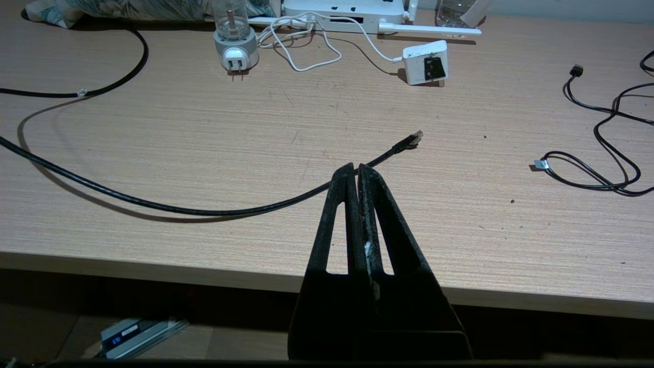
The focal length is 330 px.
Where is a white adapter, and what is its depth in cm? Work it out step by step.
Location: (423, 56)
Edge pixels: (423, 44), (429, 81)
Span in the image = √((429 − 423)² + (81 − 44)²) = 37 px
Actual span ≈ 5.0 cm
Depth = focal length × actual span / span in the image = 330 × 5.0 / 37 = 44.6 cm
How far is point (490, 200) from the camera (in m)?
0.365
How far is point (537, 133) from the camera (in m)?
0.432
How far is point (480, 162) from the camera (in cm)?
39.9
